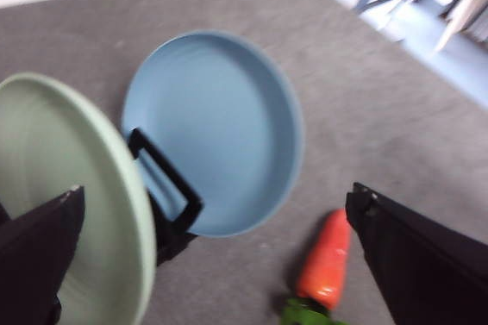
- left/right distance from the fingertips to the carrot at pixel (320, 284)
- right: 14 millimeters
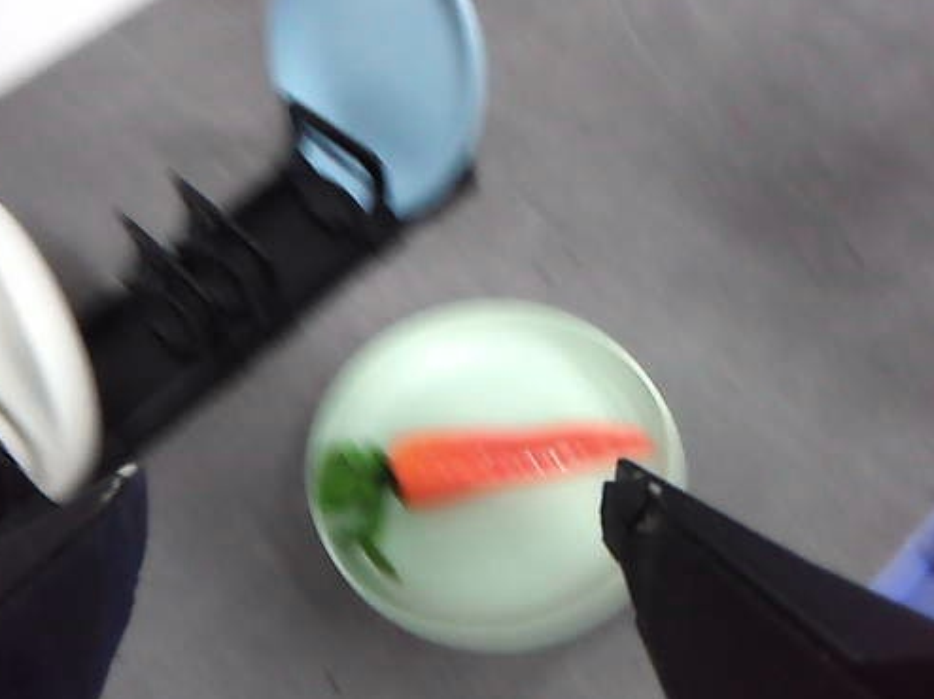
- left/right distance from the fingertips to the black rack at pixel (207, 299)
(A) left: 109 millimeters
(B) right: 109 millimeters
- A
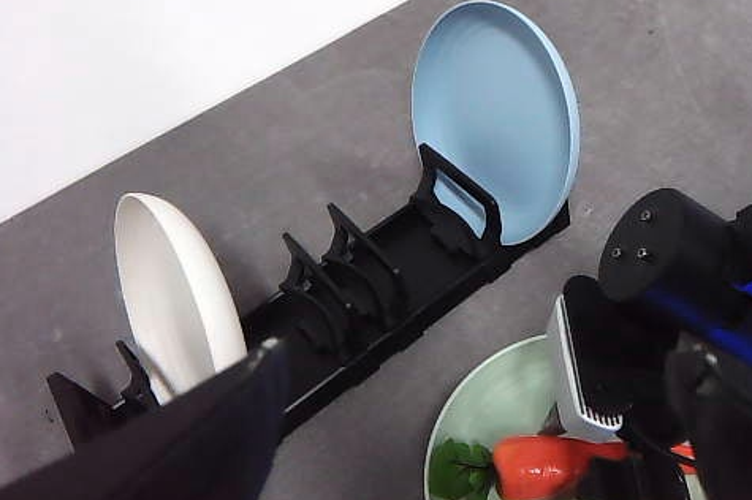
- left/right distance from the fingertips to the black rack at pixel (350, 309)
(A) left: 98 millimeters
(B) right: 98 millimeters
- A
